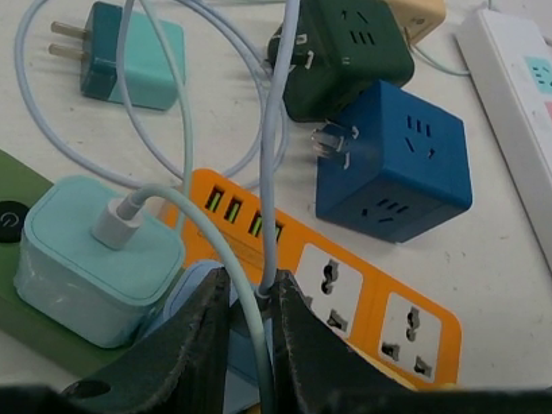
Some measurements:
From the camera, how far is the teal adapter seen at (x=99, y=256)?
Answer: 148 millimetres.
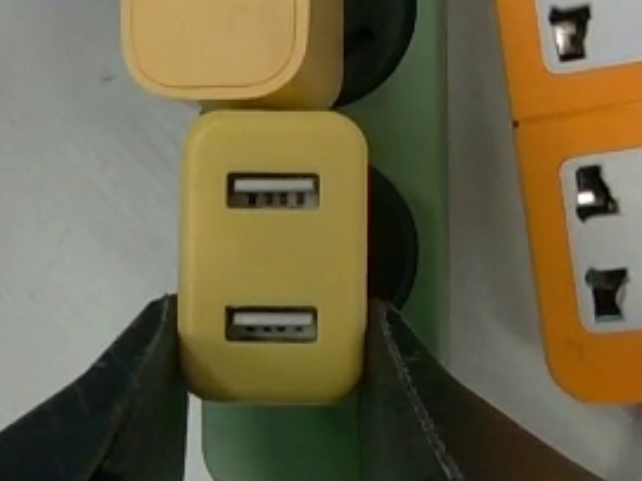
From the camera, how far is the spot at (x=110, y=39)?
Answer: 229 millimetres.
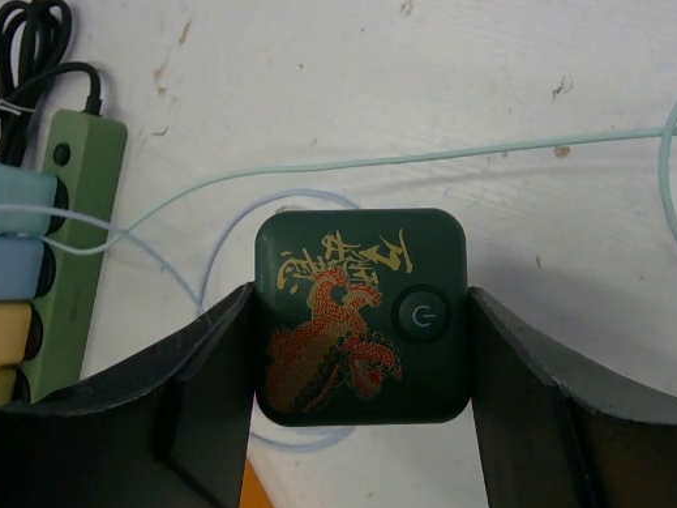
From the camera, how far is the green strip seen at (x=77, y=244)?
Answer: 352 millimetres.
